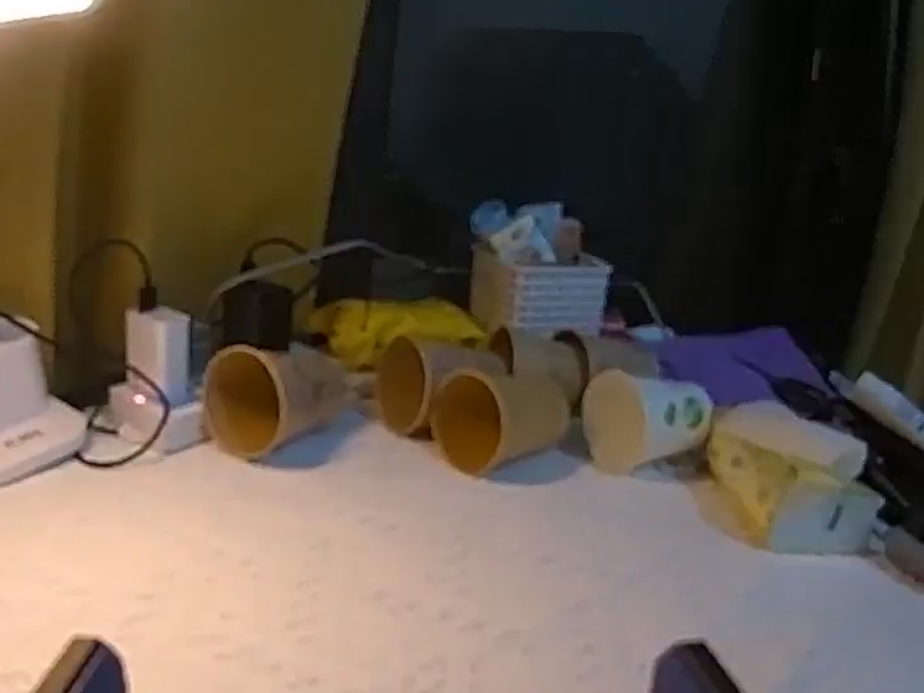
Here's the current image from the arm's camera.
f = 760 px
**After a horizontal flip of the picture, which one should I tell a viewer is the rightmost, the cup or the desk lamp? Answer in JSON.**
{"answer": "the desk lamp"}

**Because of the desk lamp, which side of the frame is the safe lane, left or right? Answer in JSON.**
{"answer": "right"}

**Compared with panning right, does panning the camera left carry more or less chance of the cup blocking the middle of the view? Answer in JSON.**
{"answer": "less"}

